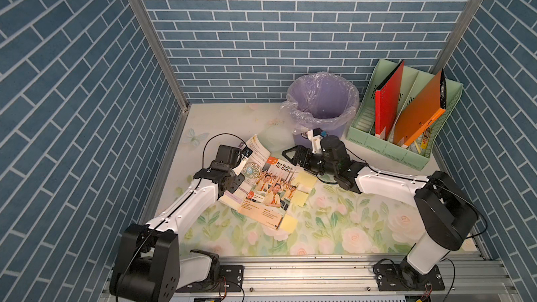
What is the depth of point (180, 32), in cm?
97.3
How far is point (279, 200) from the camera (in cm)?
90.3
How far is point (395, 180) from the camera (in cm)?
56.3
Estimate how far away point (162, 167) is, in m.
1.06
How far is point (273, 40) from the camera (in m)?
1.00
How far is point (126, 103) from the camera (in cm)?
83.1
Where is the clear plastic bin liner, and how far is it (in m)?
(316, 100), 1.023 m
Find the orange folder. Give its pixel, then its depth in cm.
(428, 103), 79.5 cm
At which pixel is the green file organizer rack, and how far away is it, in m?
(400, 112), 1.144 m
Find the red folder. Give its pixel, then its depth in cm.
(388, 97), 90.8 cm
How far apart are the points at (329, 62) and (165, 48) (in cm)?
70.0
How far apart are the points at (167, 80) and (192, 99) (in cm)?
16.3
